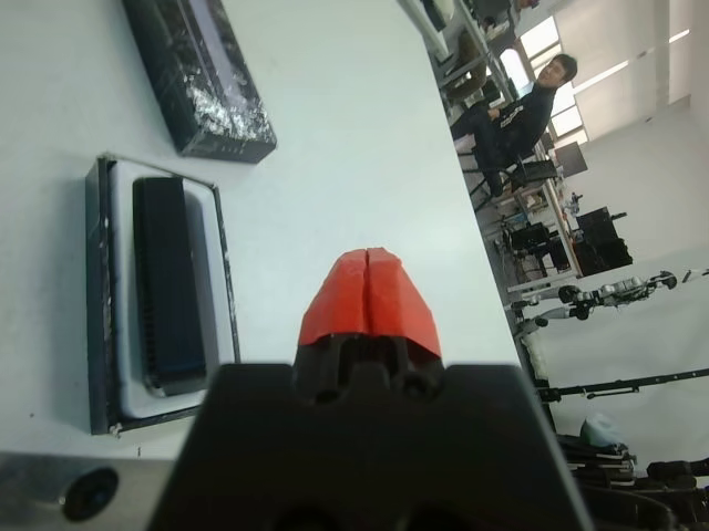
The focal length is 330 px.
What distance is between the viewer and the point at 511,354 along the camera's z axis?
55.2cm

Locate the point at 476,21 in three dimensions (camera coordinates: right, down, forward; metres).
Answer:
(1.029, -2.432, 3.001)

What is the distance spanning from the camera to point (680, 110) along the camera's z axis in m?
4.01

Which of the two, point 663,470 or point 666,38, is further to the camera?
point 666,38

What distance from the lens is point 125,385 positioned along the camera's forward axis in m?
0.11

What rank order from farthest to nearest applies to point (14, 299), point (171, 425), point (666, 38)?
point (666, 38) → point (171, 425) → point (14, 299)

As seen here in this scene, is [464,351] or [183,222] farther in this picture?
[464,351]

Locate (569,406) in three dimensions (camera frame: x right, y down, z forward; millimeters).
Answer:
(2111, 1241, 3387)

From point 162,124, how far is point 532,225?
531.3 centimetres

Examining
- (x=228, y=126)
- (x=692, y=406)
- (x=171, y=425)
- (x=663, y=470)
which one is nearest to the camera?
(x=171, y=425)

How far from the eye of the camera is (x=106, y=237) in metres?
0.12

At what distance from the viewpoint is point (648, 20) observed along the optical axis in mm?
3653

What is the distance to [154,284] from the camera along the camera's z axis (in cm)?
12.9

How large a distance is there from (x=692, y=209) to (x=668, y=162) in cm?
68.8

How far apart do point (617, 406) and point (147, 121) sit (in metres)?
4.12

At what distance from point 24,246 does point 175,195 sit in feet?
0.18

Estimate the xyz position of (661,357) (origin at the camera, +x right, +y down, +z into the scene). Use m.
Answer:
(2.781, 0.673, 3.050)

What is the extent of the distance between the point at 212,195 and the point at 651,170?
5568mm

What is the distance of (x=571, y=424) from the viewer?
10.992 feet

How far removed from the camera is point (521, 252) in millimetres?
4816

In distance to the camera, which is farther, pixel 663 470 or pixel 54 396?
pixel 663 470

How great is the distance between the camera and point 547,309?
3529 mm

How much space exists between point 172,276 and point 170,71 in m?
0.11
